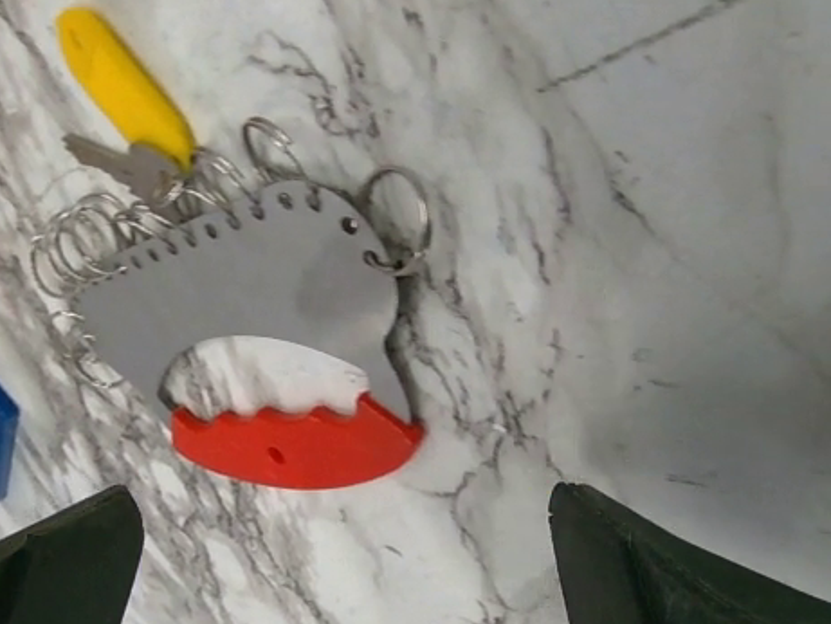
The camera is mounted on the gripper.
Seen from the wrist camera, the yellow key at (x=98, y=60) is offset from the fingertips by 6.2 cm left.
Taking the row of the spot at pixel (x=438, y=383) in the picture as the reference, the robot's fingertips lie below it.
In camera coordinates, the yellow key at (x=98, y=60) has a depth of 17.3 cm.
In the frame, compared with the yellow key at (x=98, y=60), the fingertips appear lower.
